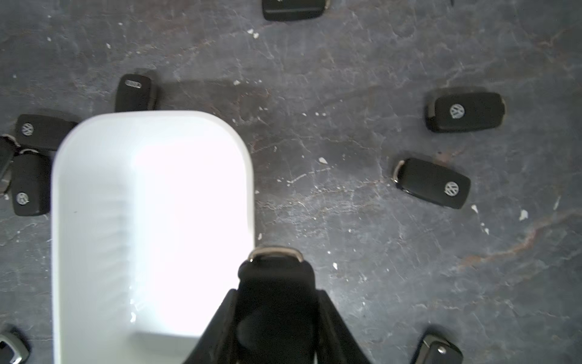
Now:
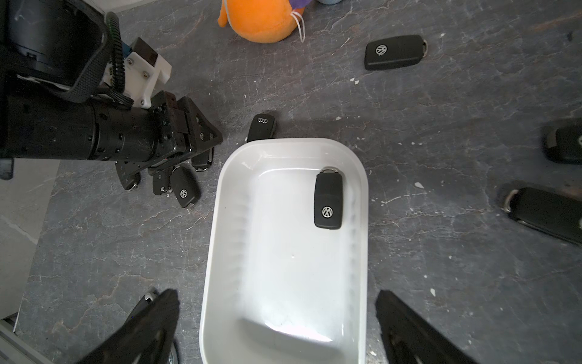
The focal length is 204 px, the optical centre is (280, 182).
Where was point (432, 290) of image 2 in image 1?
[334, 264]
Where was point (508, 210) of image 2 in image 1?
[396, 181]
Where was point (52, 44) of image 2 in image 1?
moved
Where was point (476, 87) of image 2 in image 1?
[375, 50]
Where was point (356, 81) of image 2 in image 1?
[254, 34]
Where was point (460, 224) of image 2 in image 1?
[358, 197]
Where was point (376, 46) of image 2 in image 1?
out of view
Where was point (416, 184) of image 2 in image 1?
[320, 159]
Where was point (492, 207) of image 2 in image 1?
[384, 177]
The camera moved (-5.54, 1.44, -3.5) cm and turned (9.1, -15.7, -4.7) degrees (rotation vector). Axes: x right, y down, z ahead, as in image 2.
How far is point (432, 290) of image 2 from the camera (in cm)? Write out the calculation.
Same point in image 1: (334, 264)
Lens distortion: small, but non-square pixels can throw off triangulation
Depth ~ 21.4 cm
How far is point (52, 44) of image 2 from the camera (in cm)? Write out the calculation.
Same point in image 1: it moved, so can't triangulate
Depth ~ 13.3 cm
